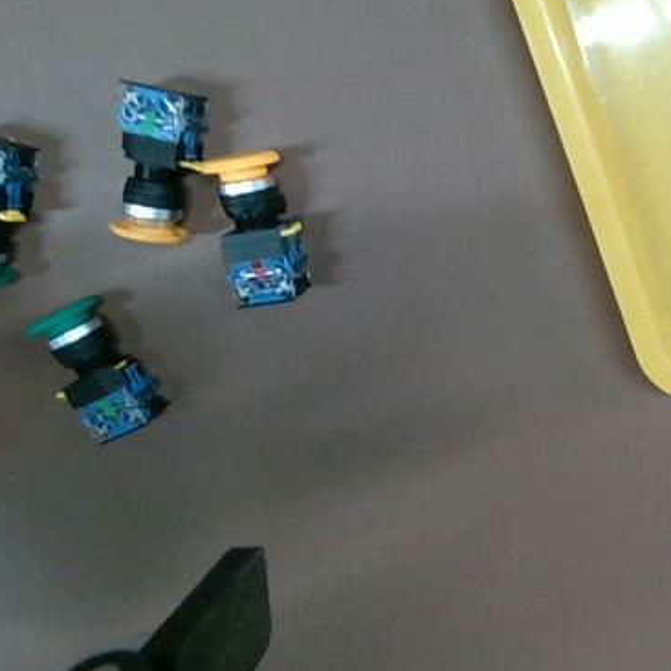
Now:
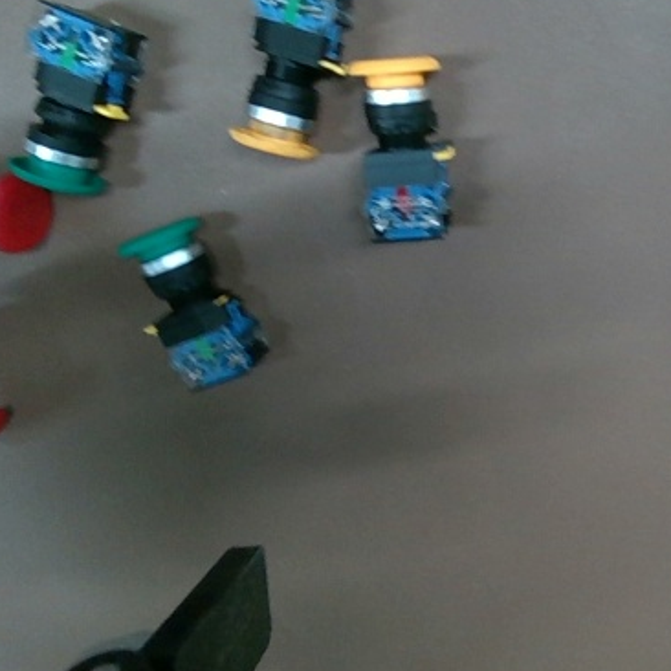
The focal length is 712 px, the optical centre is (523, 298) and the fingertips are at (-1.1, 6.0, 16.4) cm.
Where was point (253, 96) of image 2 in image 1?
[126, 196]
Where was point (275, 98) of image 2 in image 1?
[144, 196]
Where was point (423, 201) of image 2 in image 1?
[275, 270]
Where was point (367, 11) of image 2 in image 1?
[220, 115]
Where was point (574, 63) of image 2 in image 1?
[396, 144]
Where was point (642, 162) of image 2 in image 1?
[462, 221]
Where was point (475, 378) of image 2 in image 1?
[347, 413]
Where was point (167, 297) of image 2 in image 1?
[72, 366]
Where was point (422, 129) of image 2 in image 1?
[271, 211]
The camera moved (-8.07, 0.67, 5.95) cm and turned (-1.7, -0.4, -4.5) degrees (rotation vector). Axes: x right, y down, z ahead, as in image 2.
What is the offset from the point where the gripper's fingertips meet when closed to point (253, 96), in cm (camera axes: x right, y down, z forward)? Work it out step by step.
In image 1: (126, 196)
Lens distortion: small
Without the rotation = (126, 196) rotated by (1.7, 0.4, 4.5) degrees = (140, 144)
Parallax in x = 140 − 253 = -113 px
Pixels from centre = 140 − 523 = -383 px
Depth = (focal length × move right − pixels from centre × move ahead) / parallax = (712 × (-8.07) − (-383) × 5.95) / (-113) = (-5745.84 − (-2278.85)) / (-113) = -3466.99 / (-113) = 30.7 cm
Right of the camera = (x − centre x) × depth / focal length = (253 − 523) × 30.7 / 712 = -11.6 cm
Down from the camera = (y − centre y) × depth / focal length = (96 − 298) × 30.7 / 712 = -8.7 cm
Offset = (right, down, depth) − fingertips = (-11.6, -8.7, 30.7) − (-1.1, 6.0, 16.4) = (-10.5, -14.7, 14.3) cm
Between the fingers? no
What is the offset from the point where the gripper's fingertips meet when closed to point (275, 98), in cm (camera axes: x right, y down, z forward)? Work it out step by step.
In image 1: (144, 196)
Lens distortion: small
Without the rotation = (144, 196) rotated by (1.7, 0.4, 4.5) degrees = (158, 145)
Parallax in x = 158 − 275 = -117 px
Pixels from centre = 158 − 523 = -365 px
Depth = (focal length × move right − pixels from centre × move ahead) / parallax = (712 × (-8.07) − (-365) × 5.95) / (-117) = (-5745.84 − (-2171.75)) / (-117) = -3574.09 / (-117) = 30.5 cm
Right of the camera = (x − centre x) × depth / focal length = (275 − 523) × 30.5 / 712 = -10.6 cm
Down from the camera = (y − centre y) × depth / focal length = (98 − 298) × 30.5 / 712 = -8.6 cm
Offset = (right, down, depth) − fingertips = (-10.6, -8.6, 30.5) − (-1.1, 6.0, 16.4) = (-9.5, -14.6, 14.1) cm
Between the fingers? no
